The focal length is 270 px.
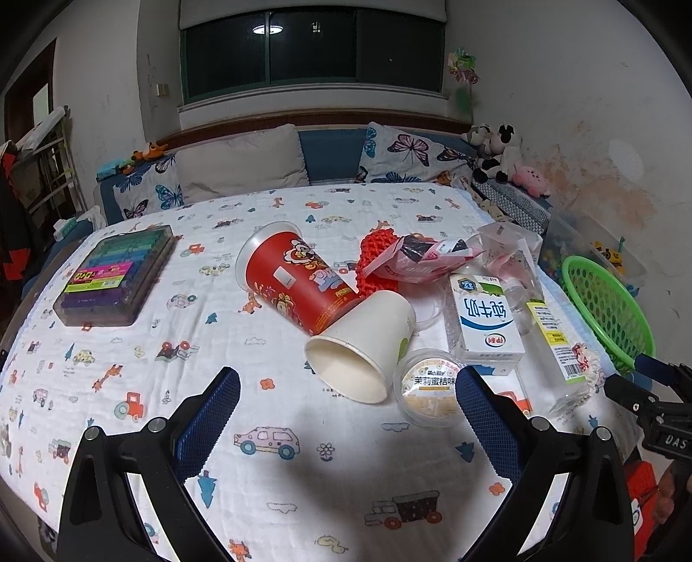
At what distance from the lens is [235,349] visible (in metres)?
0.25

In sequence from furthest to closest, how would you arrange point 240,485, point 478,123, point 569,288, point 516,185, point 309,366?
point 478,123 > point 516,185 > point 569,288 > point 309,366 > point 240,485

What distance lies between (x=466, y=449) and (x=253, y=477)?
6.71 inches

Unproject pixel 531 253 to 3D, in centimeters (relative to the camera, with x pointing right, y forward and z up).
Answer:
(19.5, 22.8, 4.2)

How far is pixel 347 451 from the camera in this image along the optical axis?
180mm

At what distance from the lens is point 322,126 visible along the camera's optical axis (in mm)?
1278

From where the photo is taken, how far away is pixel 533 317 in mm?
213

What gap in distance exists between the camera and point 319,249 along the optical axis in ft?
1.26

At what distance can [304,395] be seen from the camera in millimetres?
216

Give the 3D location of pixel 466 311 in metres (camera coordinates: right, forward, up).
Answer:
(0.115, 0.235, -0.016)

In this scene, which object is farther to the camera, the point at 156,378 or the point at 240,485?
the point at 156,378

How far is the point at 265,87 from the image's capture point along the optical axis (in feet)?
4.74

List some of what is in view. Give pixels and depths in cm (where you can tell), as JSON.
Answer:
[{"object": "milk carton", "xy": [485, 320], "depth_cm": 22.7}, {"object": "pink wrapper", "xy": [415, 260], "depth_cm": 22.1}, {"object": "small round tub", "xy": [430, 387], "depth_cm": 19.9}, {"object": "white paper cup", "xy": [363, 346], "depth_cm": 18.1}, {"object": "red cup", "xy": [294, 281], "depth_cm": 23.3}, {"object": "clear bottle", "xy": [558, 346]}]

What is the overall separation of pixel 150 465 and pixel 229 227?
45.8 cm

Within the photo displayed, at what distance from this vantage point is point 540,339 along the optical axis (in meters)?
0.20

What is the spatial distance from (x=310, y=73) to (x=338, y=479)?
2.23 meters

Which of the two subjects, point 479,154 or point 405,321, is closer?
point 405,321

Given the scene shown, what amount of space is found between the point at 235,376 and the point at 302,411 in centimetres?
12.1
